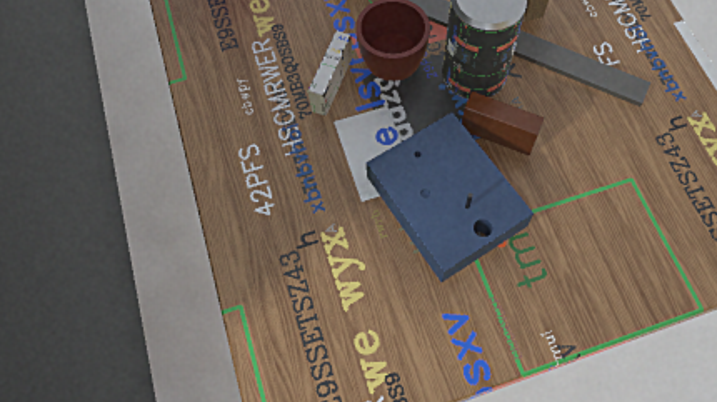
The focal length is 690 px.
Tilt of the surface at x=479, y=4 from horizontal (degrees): 0
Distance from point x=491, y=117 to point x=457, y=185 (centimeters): 7.3
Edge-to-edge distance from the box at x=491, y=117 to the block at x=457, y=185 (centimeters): 0.7
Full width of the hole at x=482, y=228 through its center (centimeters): 1.7
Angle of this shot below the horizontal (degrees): 67
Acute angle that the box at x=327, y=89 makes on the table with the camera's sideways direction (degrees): 70
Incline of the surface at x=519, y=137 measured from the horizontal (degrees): 89
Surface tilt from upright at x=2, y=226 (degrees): 0
